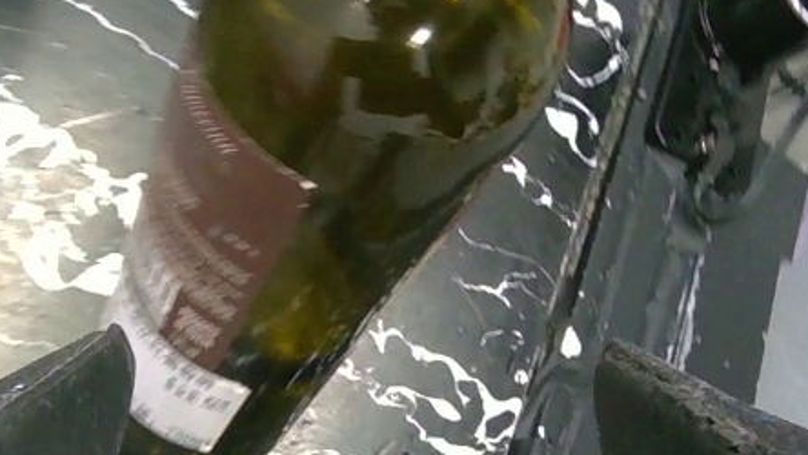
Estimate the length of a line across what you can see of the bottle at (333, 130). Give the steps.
True size ≈ 6.3 cm
Edge pixels: (178, 73), (475, 182)
Apparent size = √((475 - 178)² + (182 - 73)²) = 316 px
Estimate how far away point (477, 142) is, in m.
0.144
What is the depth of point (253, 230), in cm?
16.2
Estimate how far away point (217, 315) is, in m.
0.185
